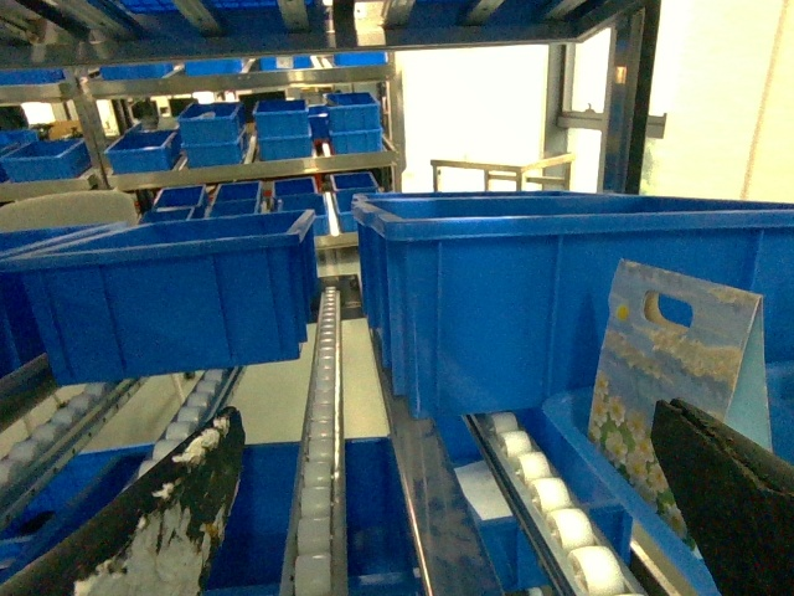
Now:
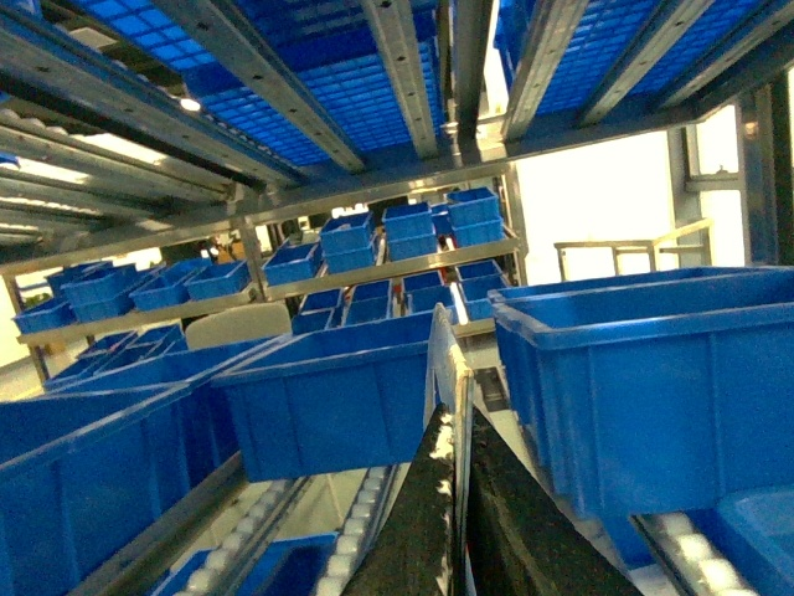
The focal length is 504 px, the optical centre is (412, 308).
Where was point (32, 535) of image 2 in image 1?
out of view
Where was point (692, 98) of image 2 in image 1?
[574, 14]
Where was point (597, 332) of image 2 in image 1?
[449, 225]
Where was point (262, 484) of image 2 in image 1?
[74, 388]
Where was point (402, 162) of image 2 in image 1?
[266, 30]
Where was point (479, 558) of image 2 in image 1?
on the gripper
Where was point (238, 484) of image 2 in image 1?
[42, 387]
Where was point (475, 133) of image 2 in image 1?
[353, 10]
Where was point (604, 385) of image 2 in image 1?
[451, 283]
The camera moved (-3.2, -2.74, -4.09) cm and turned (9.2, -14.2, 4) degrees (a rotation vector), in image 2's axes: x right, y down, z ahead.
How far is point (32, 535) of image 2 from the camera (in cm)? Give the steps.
Match in image 1: out of view, so can't triangulate
Depth ≈ 44.5 cm
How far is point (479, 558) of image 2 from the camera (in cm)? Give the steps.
Match in image 1: it moves with the camera, so can't triangulate
Depth ≈ 8.3 cm
